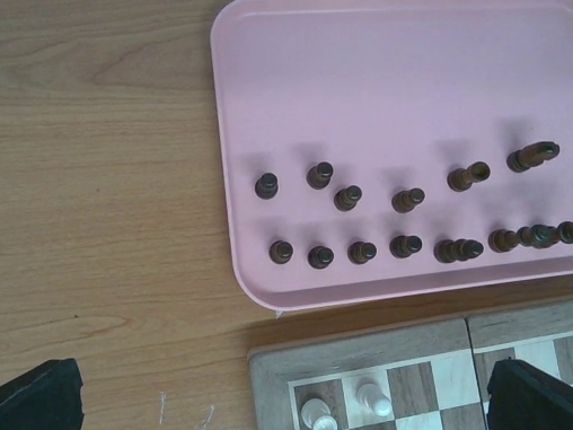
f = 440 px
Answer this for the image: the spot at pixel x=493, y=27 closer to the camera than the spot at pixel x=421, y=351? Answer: no
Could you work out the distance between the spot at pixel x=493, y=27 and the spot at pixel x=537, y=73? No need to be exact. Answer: 0.05 metres
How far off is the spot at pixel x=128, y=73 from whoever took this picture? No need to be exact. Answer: 0.30 metres
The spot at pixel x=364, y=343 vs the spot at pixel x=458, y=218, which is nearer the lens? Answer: the spot at pixel x=364, y=343
